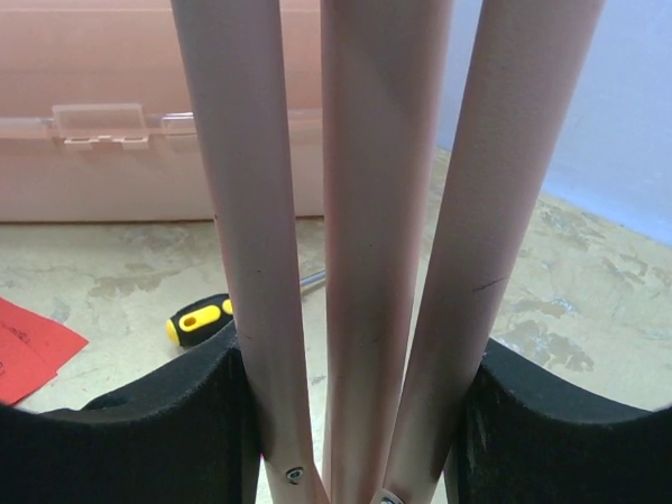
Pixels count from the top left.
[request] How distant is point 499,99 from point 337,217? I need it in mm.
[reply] approximately 32 mm
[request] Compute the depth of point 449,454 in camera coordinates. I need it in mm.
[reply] approximately 105 mm
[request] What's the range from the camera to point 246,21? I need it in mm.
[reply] approximately 61 mm
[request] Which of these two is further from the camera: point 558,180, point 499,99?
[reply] point 558,180
